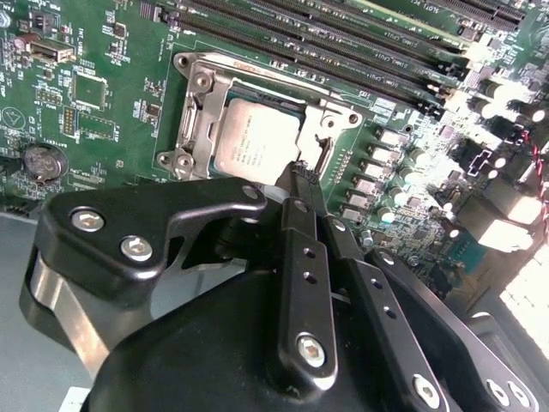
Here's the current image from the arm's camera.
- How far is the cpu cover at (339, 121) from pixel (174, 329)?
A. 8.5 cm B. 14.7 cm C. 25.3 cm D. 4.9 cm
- B
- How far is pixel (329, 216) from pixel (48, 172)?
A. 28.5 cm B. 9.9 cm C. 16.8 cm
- C
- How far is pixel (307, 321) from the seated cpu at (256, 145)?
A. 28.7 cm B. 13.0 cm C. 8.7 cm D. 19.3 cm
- B
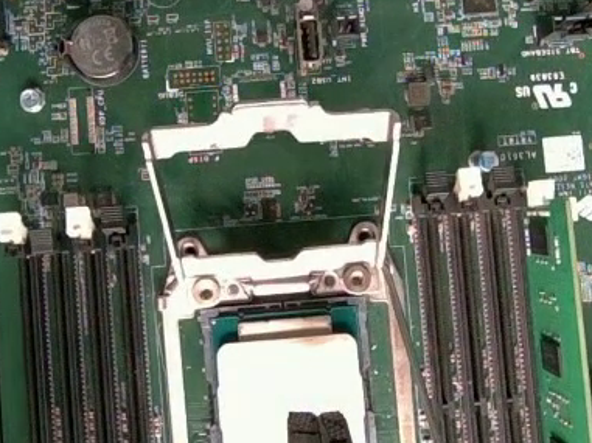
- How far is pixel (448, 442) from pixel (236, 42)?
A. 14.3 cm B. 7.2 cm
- A
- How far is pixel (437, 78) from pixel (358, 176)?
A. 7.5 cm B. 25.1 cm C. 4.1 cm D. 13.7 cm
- C
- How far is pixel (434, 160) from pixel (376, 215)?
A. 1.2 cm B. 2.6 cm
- B
